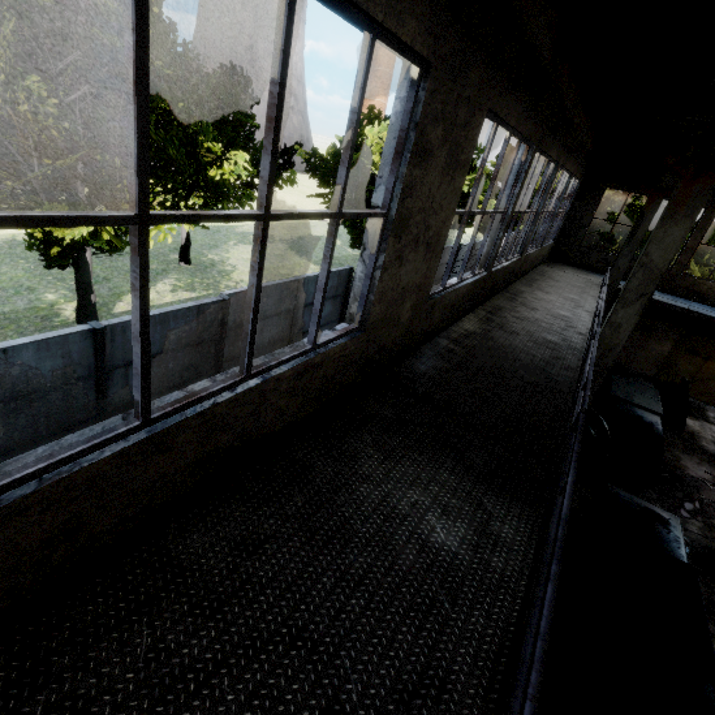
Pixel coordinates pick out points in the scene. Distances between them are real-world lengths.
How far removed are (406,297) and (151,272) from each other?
1814 centimetres

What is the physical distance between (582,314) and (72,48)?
16269mm

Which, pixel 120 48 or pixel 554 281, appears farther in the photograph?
pixel 554 281

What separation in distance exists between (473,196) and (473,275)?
2373 millimetres

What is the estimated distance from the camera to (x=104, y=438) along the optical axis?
94.0 inches

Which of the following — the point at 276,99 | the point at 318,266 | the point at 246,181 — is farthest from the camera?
the point at 318,266

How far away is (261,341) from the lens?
11311 millimetres

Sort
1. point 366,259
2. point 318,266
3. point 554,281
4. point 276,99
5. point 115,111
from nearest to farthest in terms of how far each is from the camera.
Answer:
point 276,99, point 366,259, point 115,111, point 554,281, point 318,266

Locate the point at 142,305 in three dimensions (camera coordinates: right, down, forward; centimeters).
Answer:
(-119, -29, 225)

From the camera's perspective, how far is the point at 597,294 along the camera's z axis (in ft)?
49.4

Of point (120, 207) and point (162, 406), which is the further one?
point (120, 207)

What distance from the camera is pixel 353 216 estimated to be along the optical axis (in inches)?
149

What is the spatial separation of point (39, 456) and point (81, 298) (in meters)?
13.3

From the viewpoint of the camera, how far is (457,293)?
26.1 ft

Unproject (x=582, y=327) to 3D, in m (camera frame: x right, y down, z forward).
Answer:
(5.64, -0.76, 10.74)

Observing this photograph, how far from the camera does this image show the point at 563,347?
29.5 ft

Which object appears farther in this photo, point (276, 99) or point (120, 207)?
point (120, 207)

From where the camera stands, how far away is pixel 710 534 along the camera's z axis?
36.5ft

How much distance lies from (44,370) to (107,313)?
10061mm

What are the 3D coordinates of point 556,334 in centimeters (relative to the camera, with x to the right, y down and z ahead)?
(453, -54, 974)

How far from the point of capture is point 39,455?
225 cm

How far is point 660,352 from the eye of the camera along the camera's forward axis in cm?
1947

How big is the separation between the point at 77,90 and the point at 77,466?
14.4 meters
